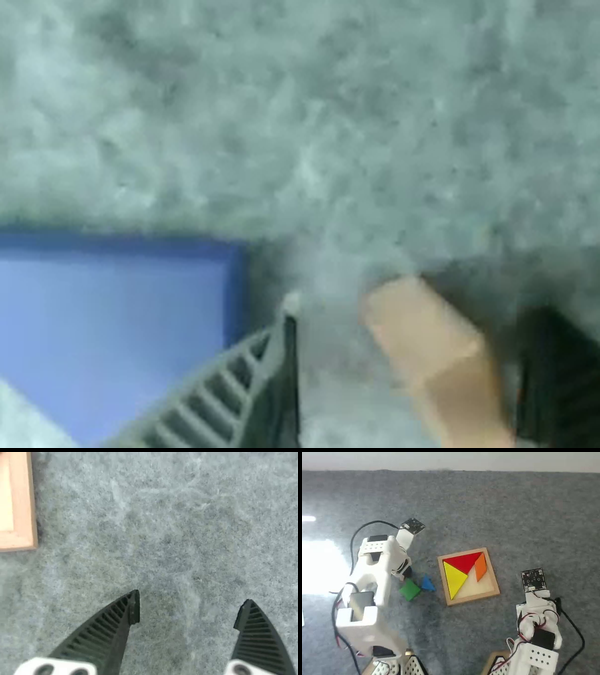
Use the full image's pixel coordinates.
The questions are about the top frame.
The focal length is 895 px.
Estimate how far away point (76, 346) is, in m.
0.123
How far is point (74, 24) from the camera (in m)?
0.113
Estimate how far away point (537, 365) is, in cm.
11.2
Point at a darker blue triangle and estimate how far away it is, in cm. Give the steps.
Location: (74, 312)
Edges: (39, 410), (51, 228)
Size in the image = √((51 − 39)² + (410 − 228)²) = 182 px
Real size ≈ 2.7 cm
Depth = focal length × real size ÷ size in the image = 895 × 2.7 ÷ 182 = 13.3 cm
